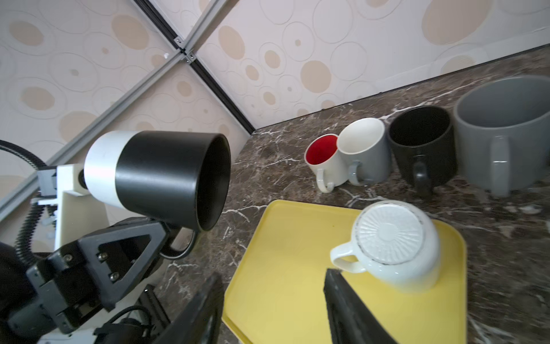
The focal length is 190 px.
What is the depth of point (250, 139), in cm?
90.7
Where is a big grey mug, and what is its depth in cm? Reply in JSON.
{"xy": [503, 111], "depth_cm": 24.4}
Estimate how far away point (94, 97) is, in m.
0.600
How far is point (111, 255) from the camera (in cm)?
18.8
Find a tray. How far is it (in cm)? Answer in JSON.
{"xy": [273, 306], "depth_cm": 35.4}
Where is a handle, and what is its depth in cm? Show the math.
Position in the image: (499, 142)
Endpoints: (499, 135), (500, 196)
Size in pixels = sqrt((500 - 499)^2 + (196 - 135)^2) = 61 px
Physical size: about 6.5 cm
Distance from the camera = focal length * physical size / size in pixels = 190 * 6.5 / 61 = 20.2 cm
